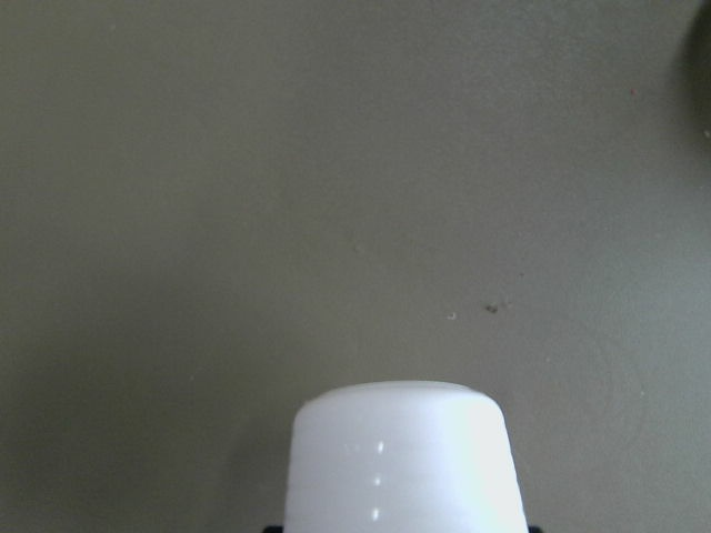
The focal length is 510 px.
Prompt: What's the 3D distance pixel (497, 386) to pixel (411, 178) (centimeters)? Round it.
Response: approx 9 centimeters

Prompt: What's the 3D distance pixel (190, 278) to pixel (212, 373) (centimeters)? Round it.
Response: approx 4 centimeters

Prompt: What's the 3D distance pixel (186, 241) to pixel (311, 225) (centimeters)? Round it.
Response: approx 5 centimeters

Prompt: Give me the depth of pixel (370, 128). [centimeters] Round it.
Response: 19 centimeters, roughly.

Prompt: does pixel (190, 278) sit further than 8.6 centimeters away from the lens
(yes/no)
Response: yes

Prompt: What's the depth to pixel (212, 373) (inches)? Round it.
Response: The camera is 8 inches from pixel (212, 373).

